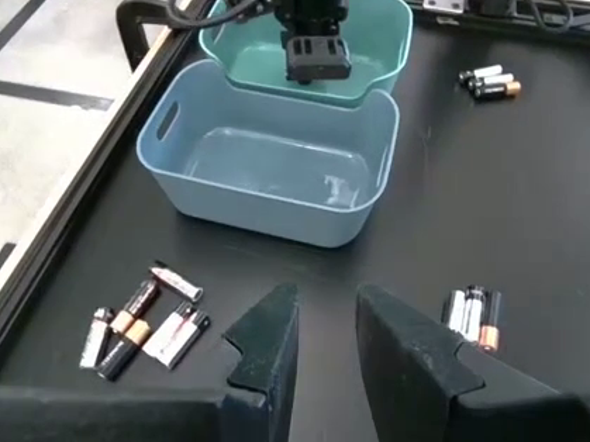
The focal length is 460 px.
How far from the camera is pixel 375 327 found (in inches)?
3.40

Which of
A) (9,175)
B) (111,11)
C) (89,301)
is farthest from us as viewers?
(111,11)

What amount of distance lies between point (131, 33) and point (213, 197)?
0.34 meters

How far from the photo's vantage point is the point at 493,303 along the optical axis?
375mm

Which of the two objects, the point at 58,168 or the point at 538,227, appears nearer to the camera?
the point at 538,227

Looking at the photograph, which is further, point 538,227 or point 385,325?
point 538,227

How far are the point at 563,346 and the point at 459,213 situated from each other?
0.469ft

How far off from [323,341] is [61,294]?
0.23 m

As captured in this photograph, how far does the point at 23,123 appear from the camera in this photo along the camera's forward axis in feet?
5.36

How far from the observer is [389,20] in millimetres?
503

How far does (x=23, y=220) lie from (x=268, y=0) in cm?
131.4

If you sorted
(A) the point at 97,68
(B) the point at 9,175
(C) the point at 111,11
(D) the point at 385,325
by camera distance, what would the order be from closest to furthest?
(D) the point at 385,325, (B) the point at 9,175, (A) the point at 97,68, (C) the point at 111,11

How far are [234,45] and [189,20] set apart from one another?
0.06m

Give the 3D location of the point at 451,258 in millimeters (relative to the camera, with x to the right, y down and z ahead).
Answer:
(140, 34, 410)

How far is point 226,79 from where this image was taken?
446mm

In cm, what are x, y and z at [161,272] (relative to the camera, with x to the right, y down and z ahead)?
(-11.3, 4.3, 38.1)

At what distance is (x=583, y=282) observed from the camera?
39.9cm

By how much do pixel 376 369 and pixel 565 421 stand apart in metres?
0.05

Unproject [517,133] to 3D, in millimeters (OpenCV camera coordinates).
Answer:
(241, -95, 498)

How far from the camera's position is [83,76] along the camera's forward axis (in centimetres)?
177.9

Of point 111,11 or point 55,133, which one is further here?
point 111,11

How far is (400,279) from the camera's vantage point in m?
0.40

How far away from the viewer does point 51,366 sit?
34.9 cm
